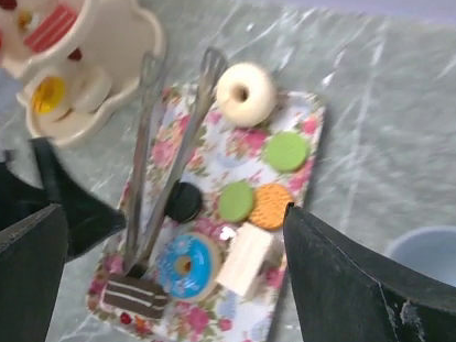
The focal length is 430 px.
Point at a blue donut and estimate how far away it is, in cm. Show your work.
Position in the image: (187, 263)
Endpoints: (187, 234), (187, 299)
Apparent size = 299 − 234 = 65 px
True size ≈ 6.4 cm
Depth = focal length × true size / apparent size = 430 × 6.4 / 65 = 42.3 cm
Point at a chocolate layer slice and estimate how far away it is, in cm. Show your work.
Position in the image: (136, 296)
Endpoints: (130, 311), (141, 280)
Apparent size = √((141 − 130)² + (311 − 280)²) = 33 px
True size ≈ 3.3 cm
Depth = focal length × true size / apparent size = 430 × 3.3 / 33 = 43.0 cm
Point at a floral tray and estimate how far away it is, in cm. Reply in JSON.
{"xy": [219, 332], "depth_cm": 42.7}
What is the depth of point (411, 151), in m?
0.41
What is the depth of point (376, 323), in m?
0.07
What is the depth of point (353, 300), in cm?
8.6
